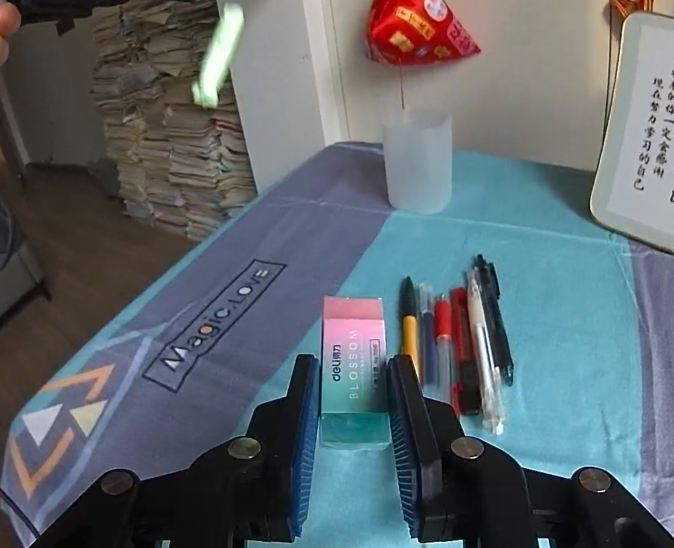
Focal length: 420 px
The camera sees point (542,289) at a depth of 0.323 meters.
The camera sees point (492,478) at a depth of 0.069 meters.
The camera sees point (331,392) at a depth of 0.116 meters.
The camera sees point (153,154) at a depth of 1.374 meters.
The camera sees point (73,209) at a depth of 1.978 meters.
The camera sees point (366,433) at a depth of 0.118 meters.
